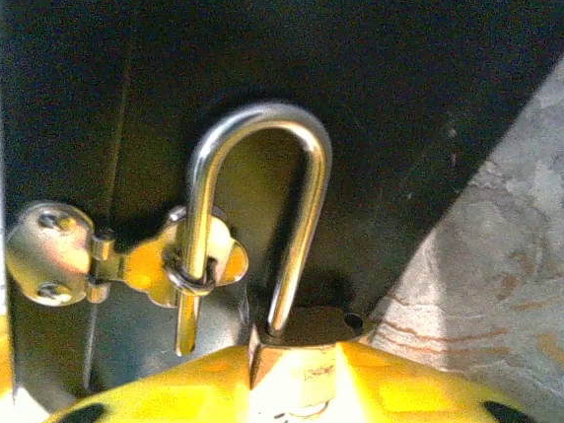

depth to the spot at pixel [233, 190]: 0.069 m
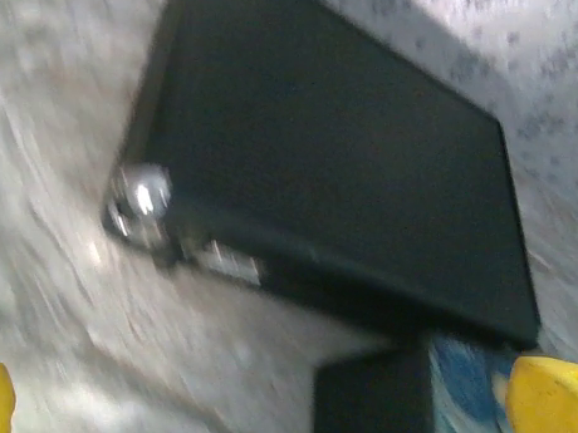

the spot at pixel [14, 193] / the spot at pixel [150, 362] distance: 0.106 m
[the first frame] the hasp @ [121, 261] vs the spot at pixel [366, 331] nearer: the hasp @ [121, 261]
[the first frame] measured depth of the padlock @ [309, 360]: 0.089 m
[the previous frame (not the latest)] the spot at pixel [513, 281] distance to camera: 0.074 m
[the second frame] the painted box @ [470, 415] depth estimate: 0.235 m
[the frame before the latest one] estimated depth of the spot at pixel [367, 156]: 0.075 m
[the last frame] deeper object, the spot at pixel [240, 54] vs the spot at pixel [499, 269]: the spot at pixel [499, 269]
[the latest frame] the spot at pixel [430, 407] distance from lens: 0.223 m
